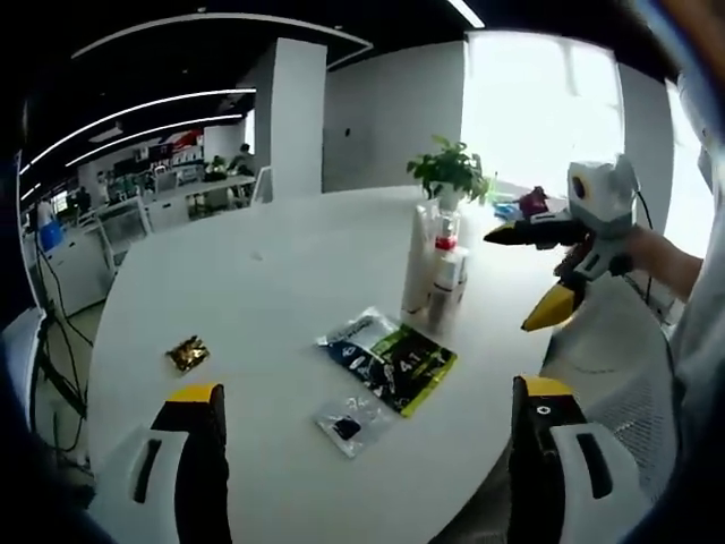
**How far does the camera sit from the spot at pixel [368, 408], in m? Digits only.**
0.232

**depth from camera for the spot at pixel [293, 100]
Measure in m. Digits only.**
2.219

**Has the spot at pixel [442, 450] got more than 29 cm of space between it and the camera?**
No

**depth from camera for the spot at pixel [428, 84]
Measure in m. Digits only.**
2.107

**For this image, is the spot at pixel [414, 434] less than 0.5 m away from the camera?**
Yes

